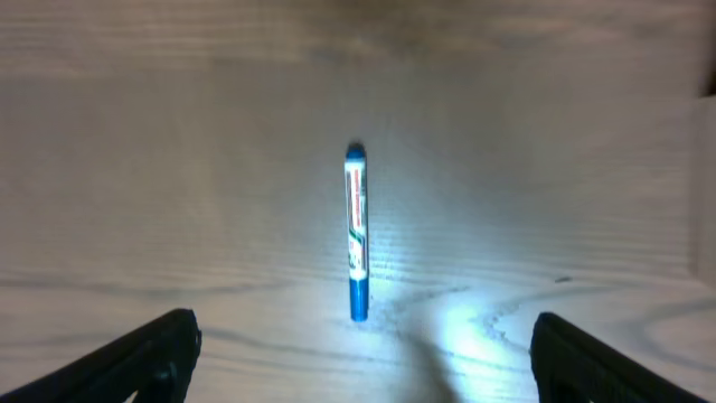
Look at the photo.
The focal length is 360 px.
Question: does pixel (x=542, y=183) exceed 0.4 m in distance from the camera
Answer: No.

Question: Please tell me the depth of pixel (x=331, y=41) as seen from the camera. Use metres.
Answer: 0.269 m.

Question: How much depth separates pixel (x=543, y=87) from pixel (x=22, y=86)? Use metres.
Answer: 0.046 m.

Question: Measure how far pixel (x=331, y=41) and pixel (x=543, y=87) are from each other. Use metres.
Answer: 0.157 m.

Question: Work out how far pixel (x=210, y=250) is from the camera's viewpoint. Use metres.
Answer: 0.319 m.

Question: Estimate how far from the lens pixel (x=646, y=183) is. Use metres.
Answer: 0.265 m.

Question: How far into the scene is pixel (x=292, y=242), counting from the camera? Use metres.
Answer: 0.308 m.

Question: how far is it pixel (x=646, y=183) to pixel (x=292, y=242)
Use metres.
Answer: 0.276 m.

